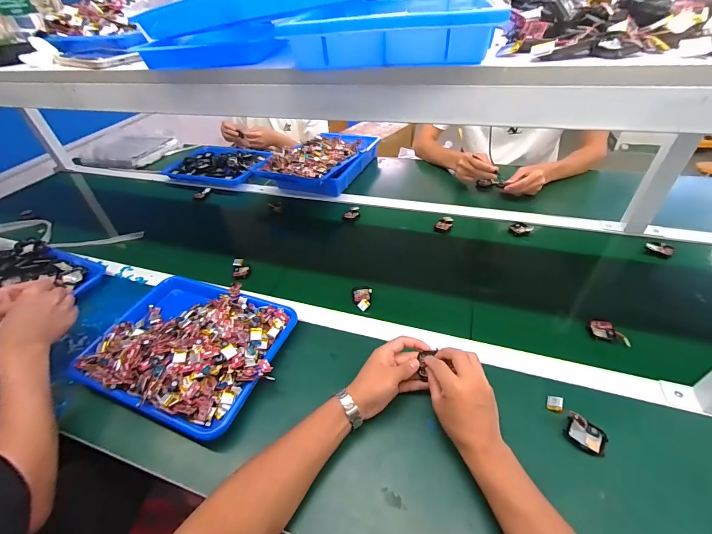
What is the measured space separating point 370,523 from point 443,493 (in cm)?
9.6

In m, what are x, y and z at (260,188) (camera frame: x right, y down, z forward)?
(-0.299, -0.246, 1.025)

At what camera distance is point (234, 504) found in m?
0.357

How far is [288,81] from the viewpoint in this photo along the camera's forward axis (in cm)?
36.9

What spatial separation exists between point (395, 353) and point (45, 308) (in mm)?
542

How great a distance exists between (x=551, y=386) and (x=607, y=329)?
166mm

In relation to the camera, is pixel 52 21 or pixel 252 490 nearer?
pixel 252 490

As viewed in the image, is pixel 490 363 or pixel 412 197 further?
pixel 412 197

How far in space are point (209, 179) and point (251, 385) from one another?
76.2 centimetres

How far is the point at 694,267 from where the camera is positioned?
0.631m

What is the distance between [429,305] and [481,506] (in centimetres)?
32.1

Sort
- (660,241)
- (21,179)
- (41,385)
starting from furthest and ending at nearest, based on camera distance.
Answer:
(21,179) → (660,241) → (41,385)

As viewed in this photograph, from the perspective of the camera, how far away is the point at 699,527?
362 mm

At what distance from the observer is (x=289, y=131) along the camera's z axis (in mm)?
1243

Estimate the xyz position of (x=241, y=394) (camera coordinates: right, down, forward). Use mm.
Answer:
(-173, 193, 493)

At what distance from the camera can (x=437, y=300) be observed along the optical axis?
24.87 inches

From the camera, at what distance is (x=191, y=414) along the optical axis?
474 millimetres

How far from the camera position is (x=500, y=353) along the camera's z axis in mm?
543

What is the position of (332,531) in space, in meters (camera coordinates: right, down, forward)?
(-0.028, 0.310, 0.382)

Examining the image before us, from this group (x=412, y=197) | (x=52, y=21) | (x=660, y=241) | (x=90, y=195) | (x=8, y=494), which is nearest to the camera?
(x=8, y=494)

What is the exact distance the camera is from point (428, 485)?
0.413 meters

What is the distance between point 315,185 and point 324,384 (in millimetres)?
528

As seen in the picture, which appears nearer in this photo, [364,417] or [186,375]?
[364,417]
